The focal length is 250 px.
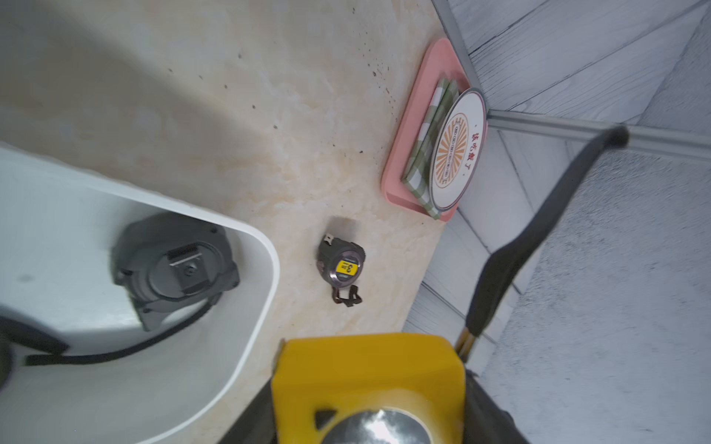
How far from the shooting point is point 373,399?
0.071m

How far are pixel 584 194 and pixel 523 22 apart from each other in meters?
0.344

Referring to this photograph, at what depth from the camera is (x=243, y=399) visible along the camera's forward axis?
0.329 meters

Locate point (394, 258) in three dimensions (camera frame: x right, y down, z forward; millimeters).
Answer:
(63, 45, 506)

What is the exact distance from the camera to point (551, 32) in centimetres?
33.8

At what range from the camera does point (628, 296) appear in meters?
0.455

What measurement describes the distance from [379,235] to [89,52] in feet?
1.169

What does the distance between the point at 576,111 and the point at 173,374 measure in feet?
2.260

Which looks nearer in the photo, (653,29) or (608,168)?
(653,29)

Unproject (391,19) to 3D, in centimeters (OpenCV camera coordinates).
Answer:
(3.1, -22.8, 27.9)

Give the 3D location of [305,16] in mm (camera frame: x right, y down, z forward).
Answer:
(-50, -174, 211)

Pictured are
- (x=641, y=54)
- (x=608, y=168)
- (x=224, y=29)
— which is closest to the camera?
(x=224, y=29)

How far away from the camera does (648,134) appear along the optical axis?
16.85 inches

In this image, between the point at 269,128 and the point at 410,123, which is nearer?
the point at 269,128

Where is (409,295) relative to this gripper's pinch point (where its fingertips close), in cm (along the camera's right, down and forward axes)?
(12.0, 9.6, 55.5)

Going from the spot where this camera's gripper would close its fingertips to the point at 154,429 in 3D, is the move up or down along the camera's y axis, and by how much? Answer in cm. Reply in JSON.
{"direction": "down", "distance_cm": 8.5}

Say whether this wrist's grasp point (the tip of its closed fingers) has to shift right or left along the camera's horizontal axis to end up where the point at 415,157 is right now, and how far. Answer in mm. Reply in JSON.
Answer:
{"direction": "right", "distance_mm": 79}

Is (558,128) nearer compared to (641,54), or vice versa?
(641,54)

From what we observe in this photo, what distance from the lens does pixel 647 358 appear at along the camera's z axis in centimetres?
43.4

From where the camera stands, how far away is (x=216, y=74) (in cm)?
18.1

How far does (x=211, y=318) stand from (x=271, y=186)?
0.427 ft

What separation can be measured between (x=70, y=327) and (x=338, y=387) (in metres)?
0.222

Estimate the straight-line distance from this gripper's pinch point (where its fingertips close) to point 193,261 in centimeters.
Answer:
15.1

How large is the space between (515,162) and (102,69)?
2.128 ft

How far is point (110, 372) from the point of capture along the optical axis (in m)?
0.196

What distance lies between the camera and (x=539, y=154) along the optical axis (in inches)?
21.09

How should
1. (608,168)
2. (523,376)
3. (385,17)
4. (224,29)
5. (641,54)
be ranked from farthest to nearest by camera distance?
1. (523,376)
2. (608,168)
3. (641,54)
4. (385,17)
5. (224,29)
